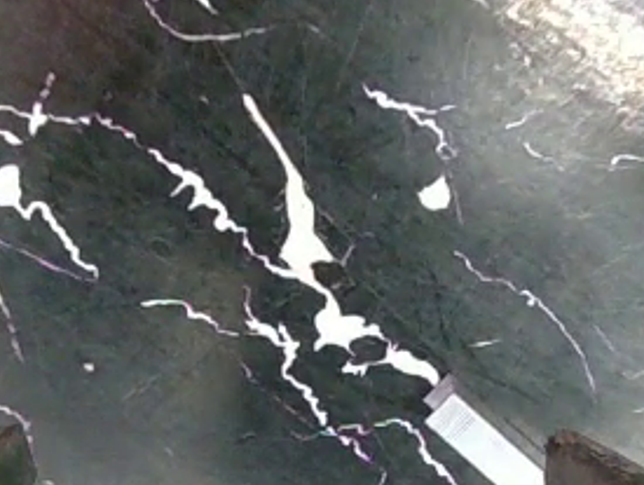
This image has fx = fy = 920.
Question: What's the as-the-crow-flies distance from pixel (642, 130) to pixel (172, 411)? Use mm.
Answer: Estimated: 103 mm.

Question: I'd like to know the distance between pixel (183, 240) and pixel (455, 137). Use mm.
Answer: Just about 54 mm.

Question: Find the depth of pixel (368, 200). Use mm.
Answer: 171 mm.

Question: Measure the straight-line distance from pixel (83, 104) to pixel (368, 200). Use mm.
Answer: Approximately 56 mm.

